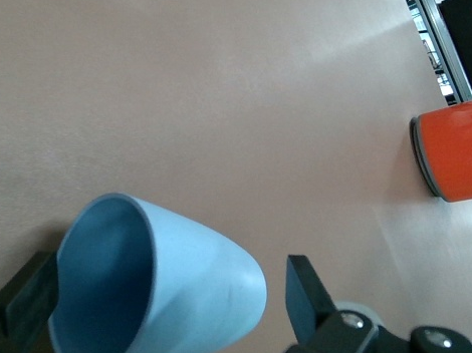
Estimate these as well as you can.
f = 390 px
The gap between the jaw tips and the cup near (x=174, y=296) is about 0.8 in.
